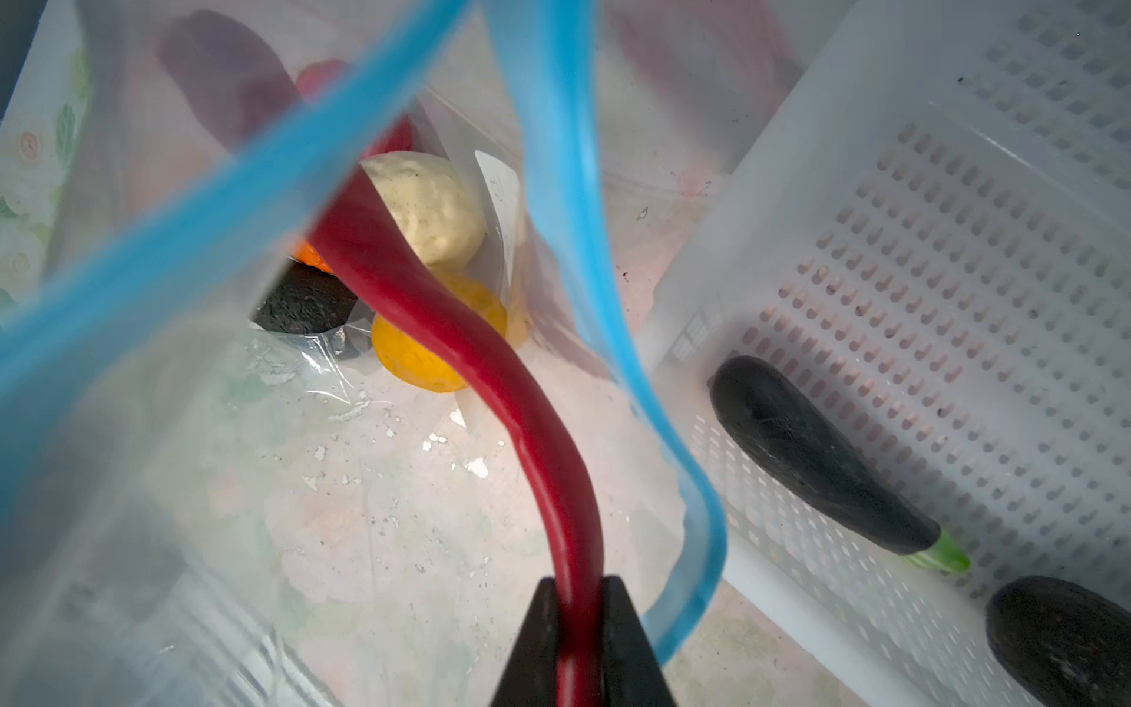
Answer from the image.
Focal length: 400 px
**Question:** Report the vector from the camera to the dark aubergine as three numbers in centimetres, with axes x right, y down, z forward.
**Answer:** (12.0, 4.2, 20.1)

